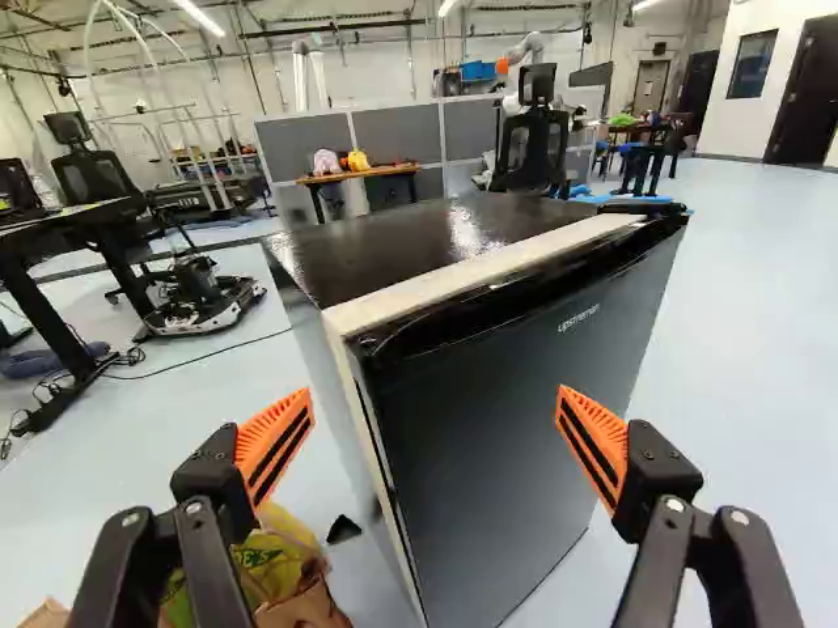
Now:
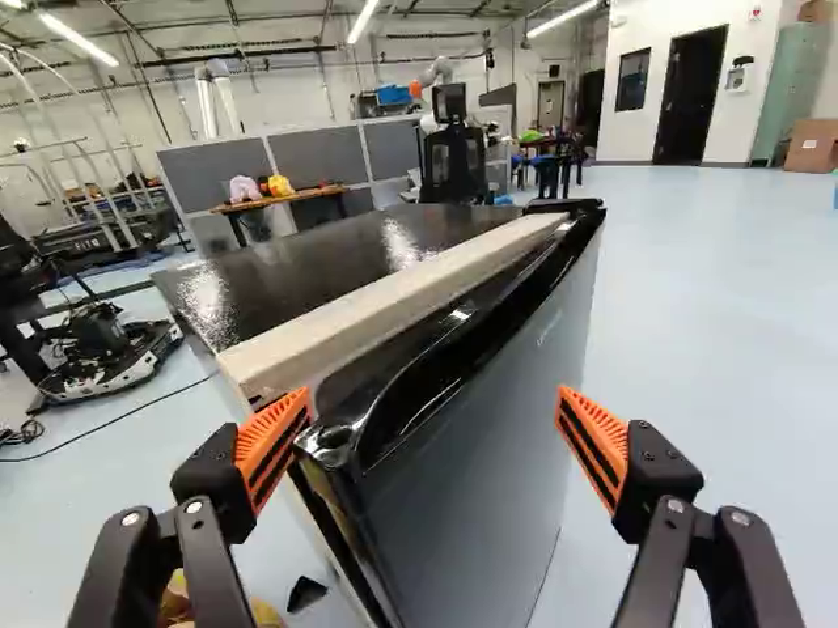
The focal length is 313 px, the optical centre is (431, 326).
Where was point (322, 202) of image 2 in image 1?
[395, 179]
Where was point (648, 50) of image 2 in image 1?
[775, 31]
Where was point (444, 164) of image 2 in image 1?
[522, 148]
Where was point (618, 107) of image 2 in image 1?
[730, 94]
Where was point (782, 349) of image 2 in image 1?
out of view
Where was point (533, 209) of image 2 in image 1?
[609, 209]
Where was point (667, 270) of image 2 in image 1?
[759, 285]
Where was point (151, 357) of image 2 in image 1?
[236, 308]
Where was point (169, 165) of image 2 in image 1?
[264, 135]
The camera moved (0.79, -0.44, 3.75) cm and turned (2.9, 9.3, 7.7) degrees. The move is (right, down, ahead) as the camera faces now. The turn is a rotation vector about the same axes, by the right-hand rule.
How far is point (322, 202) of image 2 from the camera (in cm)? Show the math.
Match in image 1: (395, 179)
Lens distortion: small
With the camera's turn undone = (395, 179) rotated by (-2.9, -9.3, -7.7) degrees = (325, 202)
Shift in x = 325 − 322 = 3 px, too small to triangulate
Estimated depth ≈ 291.1 cm
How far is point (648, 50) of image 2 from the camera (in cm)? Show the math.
Match in image 1: (775, 31)
Lens distortion: too large to triangulate
Estimated depth ≈ 535.5 cm
